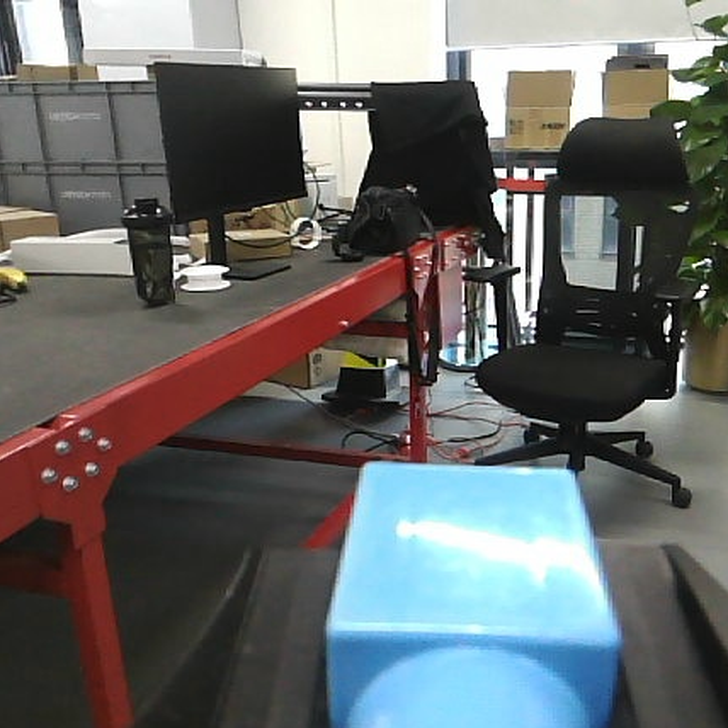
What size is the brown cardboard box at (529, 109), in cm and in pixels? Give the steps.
Physical size ≈ 23.5 cm
Edge pixels: (507, 109), (568, 111)
Apparent size = √((568 - 507)² + (111 - 109)²) = 61 px
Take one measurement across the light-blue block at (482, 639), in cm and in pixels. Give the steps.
Physical size ≈ 2.7 cm
Edge pixels: (327, 639), (618, 639)
Apparent size = 618 - 327 = 291 px
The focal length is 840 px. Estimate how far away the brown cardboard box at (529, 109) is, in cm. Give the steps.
Distance from the camera = focal length × physical size / apparent size = 840 × 23.5 / 61 = 323.6 cm
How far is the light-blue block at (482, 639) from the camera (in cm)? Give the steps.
Distance from the camera = focal length × physical size / apparent size = 840 × 2.7 / 291 = 7.8 cm
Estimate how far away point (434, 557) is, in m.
0.09
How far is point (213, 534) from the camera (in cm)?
227.4
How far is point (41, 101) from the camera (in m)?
2.27
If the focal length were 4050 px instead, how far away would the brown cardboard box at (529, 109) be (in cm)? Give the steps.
Distance from the camera = focal length × physical size / apparent size = 4050 × 23.5 / 61 = 1560.2 cm
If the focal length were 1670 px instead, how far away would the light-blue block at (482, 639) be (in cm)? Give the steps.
Distance from the camera = focal length × physical size / apparent size = 1670 × 2.7 / 291 = 15.5 cm
